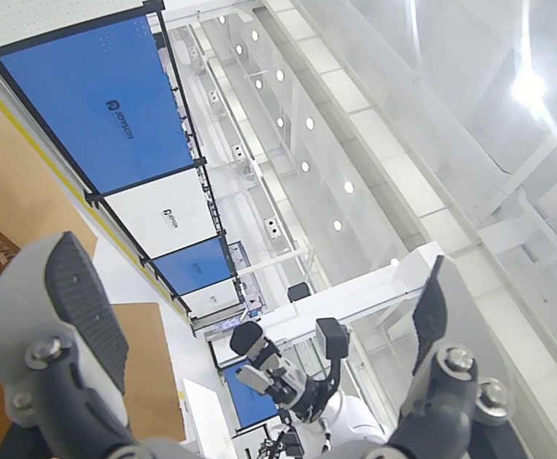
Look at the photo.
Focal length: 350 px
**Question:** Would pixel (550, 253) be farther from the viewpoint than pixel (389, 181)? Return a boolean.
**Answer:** false

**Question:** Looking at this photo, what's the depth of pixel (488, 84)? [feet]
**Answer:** 16.6

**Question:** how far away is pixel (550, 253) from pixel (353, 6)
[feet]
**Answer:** 17.9

